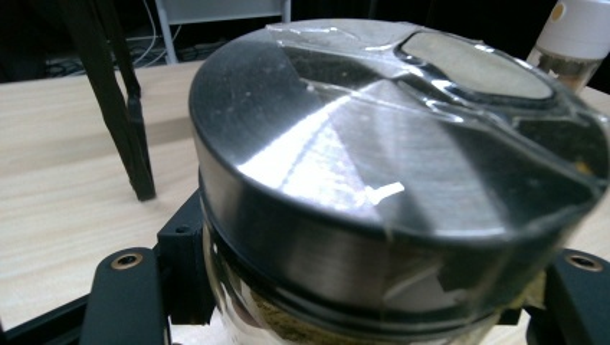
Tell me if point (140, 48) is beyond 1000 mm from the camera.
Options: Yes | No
Yes
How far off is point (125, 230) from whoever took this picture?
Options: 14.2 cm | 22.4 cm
22.4 cm
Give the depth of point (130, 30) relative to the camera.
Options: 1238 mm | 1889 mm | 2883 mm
1889 mm
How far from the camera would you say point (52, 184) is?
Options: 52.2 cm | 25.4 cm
25.4 cm
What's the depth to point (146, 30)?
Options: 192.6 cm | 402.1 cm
192.6 cm
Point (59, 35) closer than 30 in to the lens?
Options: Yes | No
No
